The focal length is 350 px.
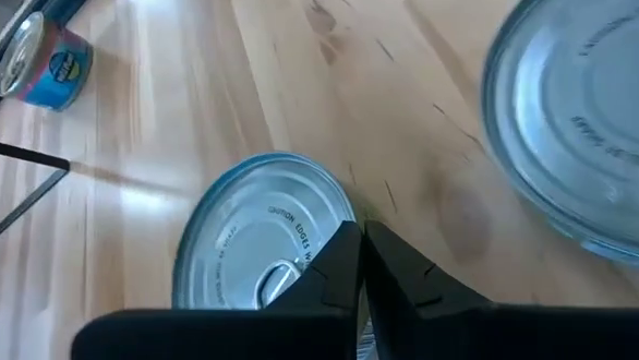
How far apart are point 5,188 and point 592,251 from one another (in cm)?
50.1

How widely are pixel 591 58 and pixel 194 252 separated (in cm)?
14.9

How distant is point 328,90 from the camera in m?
0.172

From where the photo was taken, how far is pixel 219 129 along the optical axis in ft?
0.690

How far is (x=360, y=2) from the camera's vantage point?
176mm

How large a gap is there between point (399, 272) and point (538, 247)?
6.4 cm

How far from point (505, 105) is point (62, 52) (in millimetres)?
378

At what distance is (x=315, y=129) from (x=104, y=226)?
0.596ft

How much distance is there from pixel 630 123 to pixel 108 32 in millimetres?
407

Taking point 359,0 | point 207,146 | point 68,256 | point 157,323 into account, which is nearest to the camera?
point 157,323

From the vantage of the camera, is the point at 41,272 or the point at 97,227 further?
the point at 41,272

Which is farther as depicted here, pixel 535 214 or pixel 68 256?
pixel 68 256

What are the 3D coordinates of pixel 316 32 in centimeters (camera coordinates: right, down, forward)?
(-0.1, -7.9, 18.7)

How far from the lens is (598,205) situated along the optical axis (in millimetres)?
78

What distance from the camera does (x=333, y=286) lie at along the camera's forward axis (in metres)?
0.065

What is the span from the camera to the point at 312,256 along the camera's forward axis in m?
0.120

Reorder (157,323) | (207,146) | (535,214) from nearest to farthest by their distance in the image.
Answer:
(157,323) < (535,214) < (207,146)

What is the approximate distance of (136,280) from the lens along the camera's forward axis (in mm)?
216

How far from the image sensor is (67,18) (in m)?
0.414

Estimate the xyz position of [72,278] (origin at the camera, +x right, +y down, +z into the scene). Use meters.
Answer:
(-0.177, 0.071, 0.257)

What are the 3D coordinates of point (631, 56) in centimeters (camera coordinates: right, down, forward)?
(7.6, -3.0, 8.2)

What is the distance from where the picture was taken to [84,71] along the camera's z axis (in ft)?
1.114

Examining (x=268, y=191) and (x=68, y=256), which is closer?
(x=268, y=191)
